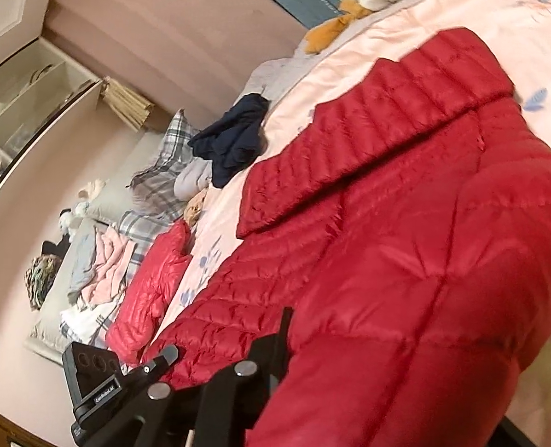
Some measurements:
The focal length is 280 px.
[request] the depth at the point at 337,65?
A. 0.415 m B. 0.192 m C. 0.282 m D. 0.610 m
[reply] D.
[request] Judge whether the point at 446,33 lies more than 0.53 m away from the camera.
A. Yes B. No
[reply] B.
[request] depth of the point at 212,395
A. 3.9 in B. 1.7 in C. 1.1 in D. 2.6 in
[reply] D.
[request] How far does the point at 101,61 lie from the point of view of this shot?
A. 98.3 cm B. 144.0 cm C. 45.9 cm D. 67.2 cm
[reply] B.
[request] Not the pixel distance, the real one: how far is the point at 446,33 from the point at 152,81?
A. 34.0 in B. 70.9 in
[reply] B.
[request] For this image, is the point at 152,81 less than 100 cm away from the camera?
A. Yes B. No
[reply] B.
